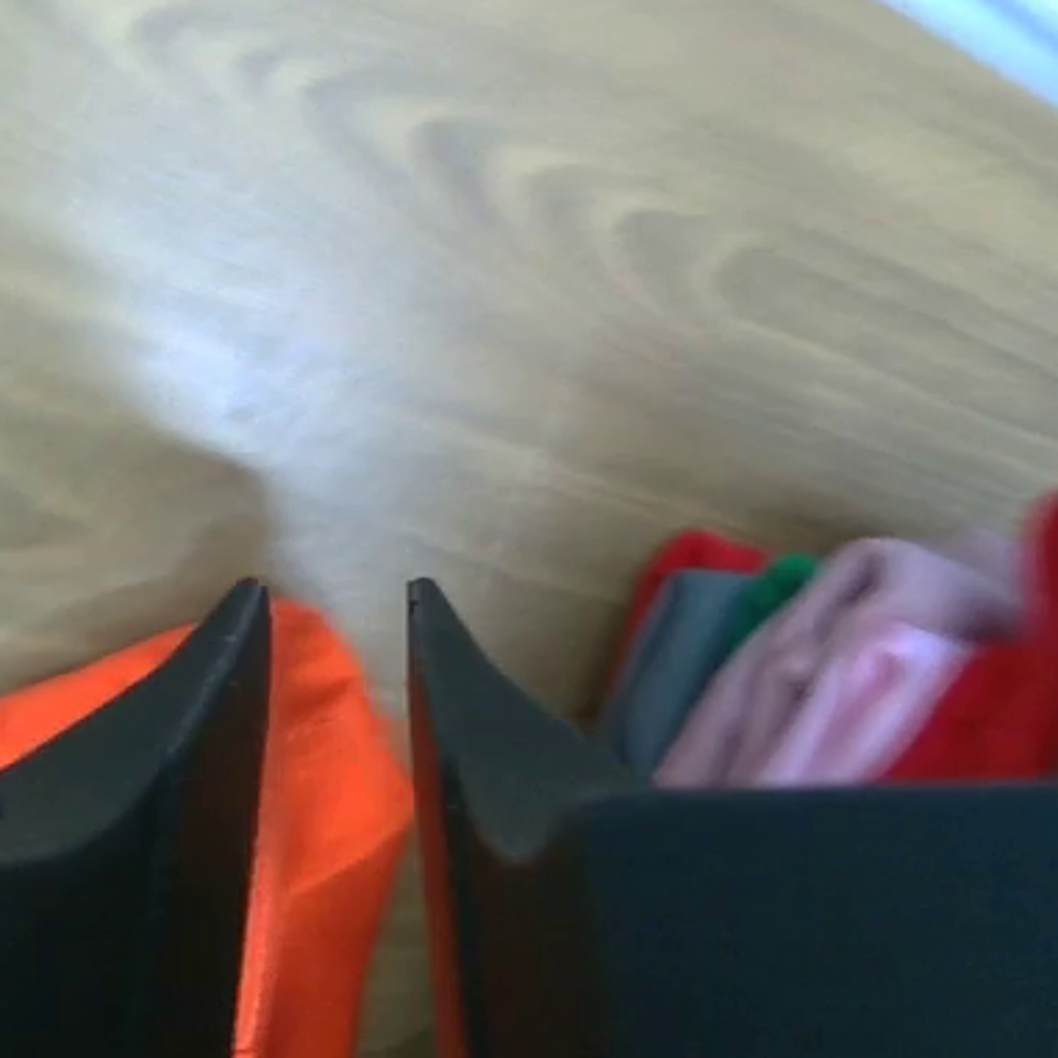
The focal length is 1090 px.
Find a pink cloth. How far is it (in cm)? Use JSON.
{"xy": [884, 626], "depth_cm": 15.9}
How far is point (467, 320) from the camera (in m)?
0.189
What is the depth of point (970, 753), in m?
0.144
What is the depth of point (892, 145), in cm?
21.6
